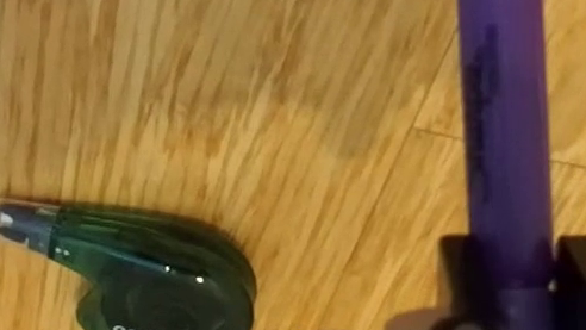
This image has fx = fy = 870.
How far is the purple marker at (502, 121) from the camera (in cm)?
16.6
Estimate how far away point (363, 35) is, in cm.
24.6
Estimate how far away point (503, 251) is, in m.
0.159
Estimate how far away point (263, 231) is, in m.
0.282
